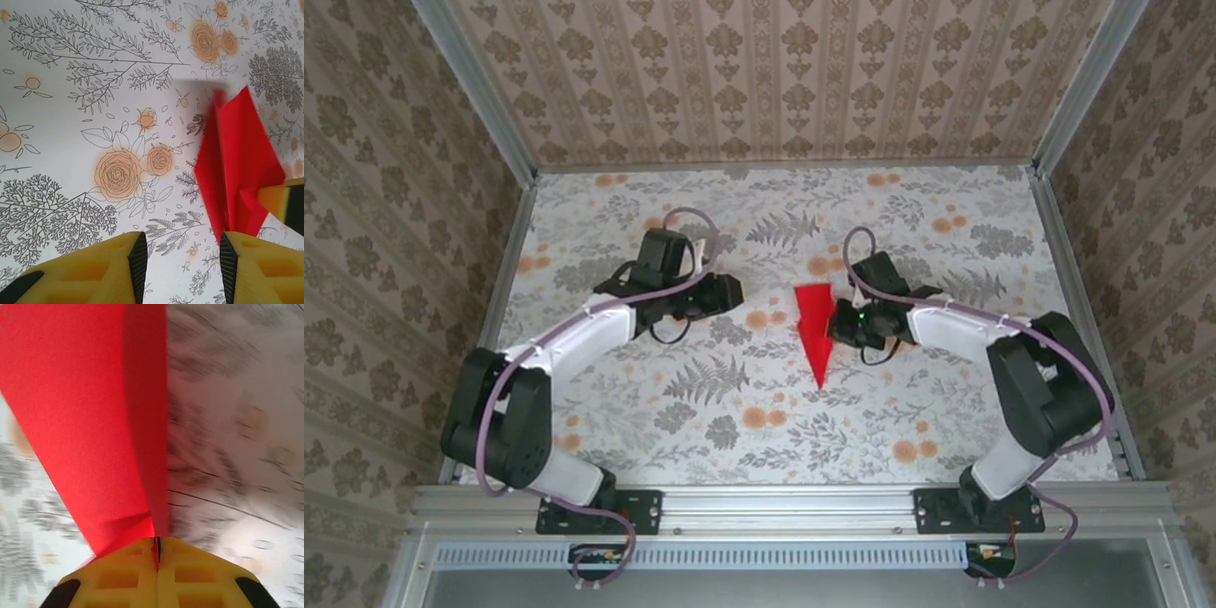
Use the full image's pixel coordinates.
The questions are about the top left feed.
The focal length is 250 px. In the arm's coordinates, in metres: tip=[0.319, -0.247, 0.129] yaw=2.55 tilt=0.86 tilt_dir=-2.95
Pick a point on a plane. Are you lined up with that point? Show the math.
Plane: pixel (237, 165)
Spot straight below the gripper: (85, 212)
Error right in the image ~ 0.153 m
Error up in the image ~ 0.038 m
Image right, in the arm's axes = (cos(yaw), sin(yaw)) = (cos(2.55), sin(2.55)) = (-0.830, 0.558)
Image up, in the arm's axes = (-sin(yaw), cos(yaw)) = (-0.558, -0.830)
Move = error right * image right + error up * image up = 0.153 * (-0.830, 0.558) + 0.038 * (-0.558, -0.830) = (-0.148, 0.054) m
New position = tip + move = (0.319, -0.247) + (-0.148, 0.054) = (0.171, -0.193) m
Distance to move = sqrt((-0.148)**2 + 0.054**2) = 0.158 m
Lined up (within 0.02 m)? 0.158 >= 0.02, so no
